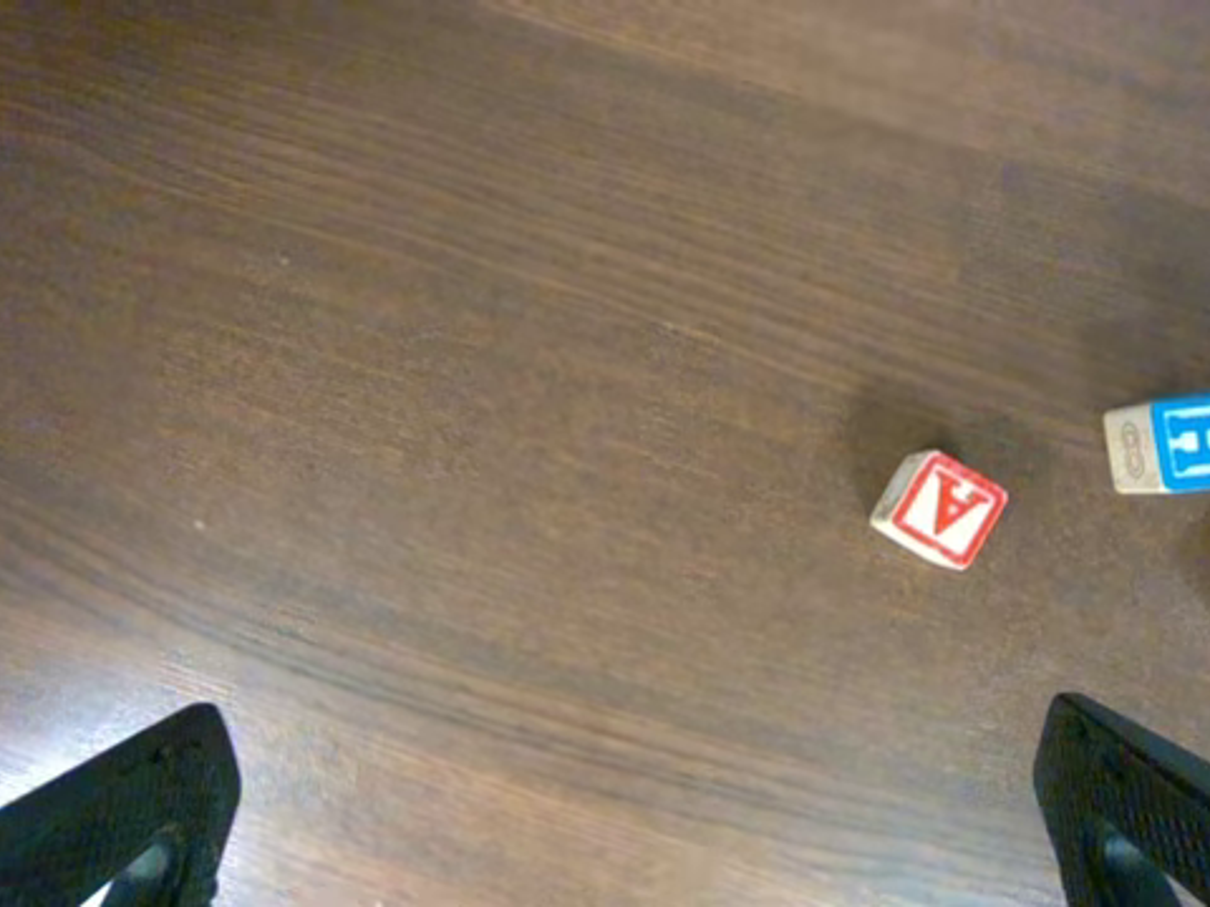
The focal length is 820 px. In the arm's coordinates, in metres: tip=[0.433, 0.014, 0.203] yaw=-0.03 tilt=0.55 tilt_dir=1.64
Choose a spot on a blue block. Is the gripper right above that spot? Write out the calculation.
Blue block: at (1186, 442)
Going straight down, the gripper lands at: (669, 597)
Error right in the image ≈ 0.170 m
Error up in the image ≈ 0.056 m
Image right, in the arm's axes = (cos(yaw), sin(yaw)) = (cos(-0.03), sin(-0.03)) = (1.000, -0.030)
Image up, in the arm's axes = (-sin(yaw), cos(yaw)) = (0.030, 1.000)
Move = error right × image right + error up × image up = 0.170 × (1.000, -0.030) + 0.056 × (0.030, 1.000) = (0.172, 0.051) m
New position = tip + move = (0.433, 0.014) + (0.172, 0.051) = (0.605, 0.065) m
Distance to move = √(0.172² + 0.051²) = 0.179 m
Lined up (within 0.02 m)? 0.179 ≥ 0.02, so no
